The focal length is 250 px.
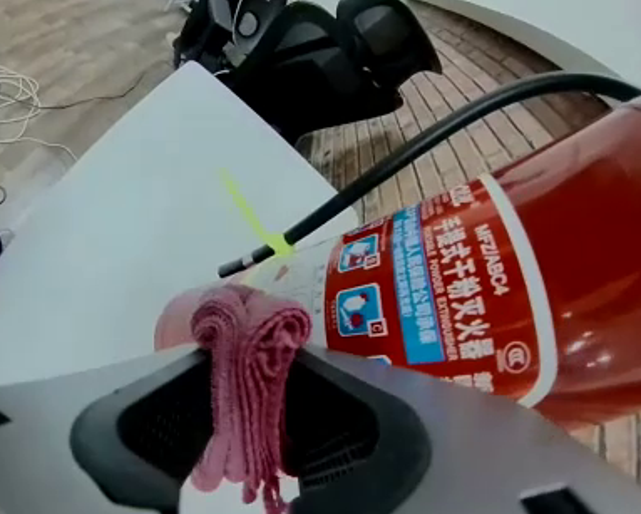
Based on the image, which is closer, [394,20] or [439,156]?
[394,20]

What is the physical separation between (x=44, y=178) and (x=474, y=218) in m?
1.196

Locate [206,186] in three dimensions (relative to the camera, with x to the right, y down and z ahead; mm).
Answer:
(-168, -104, 342)

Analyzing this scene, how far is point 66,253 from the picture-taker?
17.1cm

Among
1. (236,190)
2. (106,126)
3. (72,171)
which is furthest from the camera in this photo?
(106,126)

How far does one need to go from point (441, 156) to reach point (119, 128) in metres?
0.757

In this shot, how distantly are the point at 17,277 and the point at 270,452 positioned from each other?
0.844 ft

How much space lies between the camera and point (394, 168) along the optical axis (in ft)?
0.572

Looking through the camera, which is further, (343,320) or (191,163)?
(191,163)

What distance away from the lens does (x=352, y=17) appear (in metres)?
0.446

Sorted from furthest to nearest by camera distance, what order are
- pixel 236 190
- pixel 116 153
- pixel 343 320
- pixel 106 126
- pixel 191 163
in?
pixel 106 126, pixel 236 190, pixel 191 163, pixel 116 153, pixel 343 320

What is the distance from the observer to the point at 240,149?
0.422 m

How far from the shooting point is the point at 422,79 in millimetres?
892

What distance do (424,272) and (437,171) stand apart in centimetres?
67.4

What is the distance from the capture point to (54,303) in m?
0.155

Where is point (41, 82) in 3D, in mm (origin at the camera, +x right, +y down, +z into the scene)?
(-1184, -754, 510)

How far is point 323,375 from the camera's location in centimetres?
8.5

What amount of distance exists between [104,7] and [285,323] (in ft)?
7.152

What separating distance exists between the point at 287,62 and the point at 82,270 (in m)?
0.666

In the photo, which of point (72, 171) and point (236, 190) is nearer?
point (72, 171)

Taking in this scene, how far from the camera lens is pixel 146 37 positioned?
102.4 cm

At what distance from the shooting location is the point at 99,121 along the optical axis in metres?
0.762

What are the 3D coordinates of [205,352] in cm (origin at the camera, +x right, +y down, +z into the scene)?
(-4.4, 4.0, 9.2)
